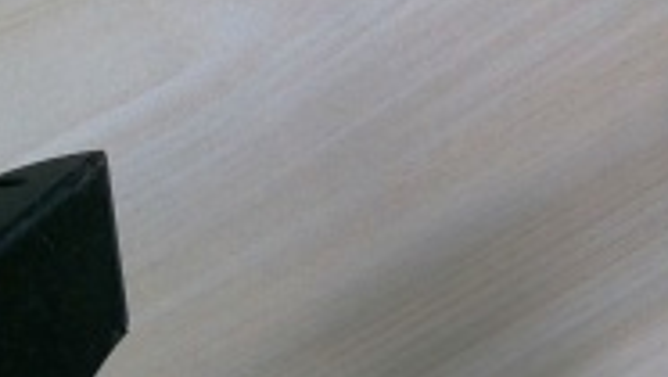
the surface at 217,335 depth from viewpoint = 17 cm
far object the surface at 23,260 vs the surface at 350,292 = The surface at 350,292
the surface at 421,181 ↔ the surface at 23,260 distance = 10 cm
additional distance the surface at 52,123 beyond the surface at 48,263 = 10 cm
the surface at 217,335–the surface at 350,292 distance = 3 cm
